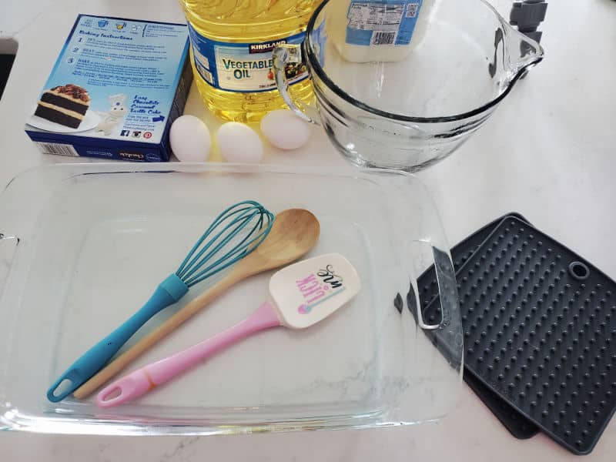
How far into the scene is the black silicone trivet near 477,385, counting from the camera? 57.6 centimetres.
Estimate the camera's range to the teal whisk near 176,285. 59.8 centimetres.
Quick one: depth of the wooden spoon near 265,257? 63.0 centimetres.
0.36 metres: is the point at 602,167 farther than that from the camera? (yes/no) Yes.
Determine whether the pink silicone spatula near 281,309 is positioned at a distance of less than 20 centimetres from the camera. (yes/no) No.
